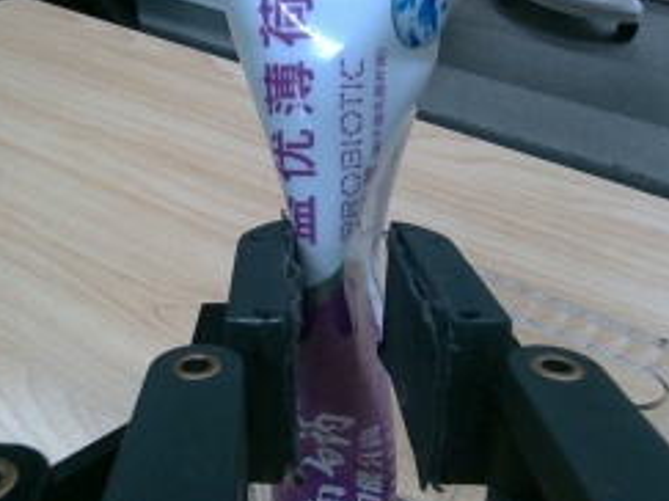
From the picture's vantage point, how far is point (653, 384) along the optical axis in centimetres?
25.3

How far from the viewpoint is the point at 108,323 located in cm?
25.0

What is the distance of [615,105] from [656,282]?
129.7 centimetres

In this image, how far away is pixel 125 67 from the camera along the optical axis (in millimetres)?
379

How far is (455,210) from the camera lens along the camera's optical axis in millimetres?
312

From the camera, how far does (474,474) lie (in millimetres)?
81

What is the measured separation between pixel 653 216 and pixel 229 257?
0.711 feet

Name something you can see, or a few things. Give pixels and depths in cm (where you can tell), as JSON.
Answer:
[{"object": "tube", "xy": [340, 70], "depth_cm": 7.3}, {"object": "clear holder", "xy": [631, 381]}]

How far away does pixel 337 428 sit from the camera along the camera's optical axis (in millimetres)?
95

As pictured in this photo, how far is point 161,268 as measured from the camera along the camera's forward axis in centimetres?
27.2

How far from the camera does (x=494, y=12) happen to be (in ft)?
5.59

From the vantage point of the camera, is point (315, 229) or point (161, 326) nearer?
point (315, 229)

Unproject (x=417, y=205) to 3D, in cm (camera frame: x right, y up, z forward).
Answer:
(4.2, 2.4, 31.2)

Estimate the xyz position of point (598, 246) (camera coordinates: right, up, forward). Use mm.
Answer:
(128, 2, 301)

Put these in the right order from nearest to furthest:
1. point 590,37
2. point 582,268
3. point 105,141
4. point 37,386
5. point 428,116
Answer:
point 37,386
point 582,268
point 105,141
point 428,116
point 590,37

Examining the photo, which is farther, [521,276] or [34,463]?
[521,276]

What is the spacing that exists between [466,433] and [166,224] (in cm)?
23.7

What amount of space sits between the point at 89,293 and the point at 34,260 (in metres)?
0.04
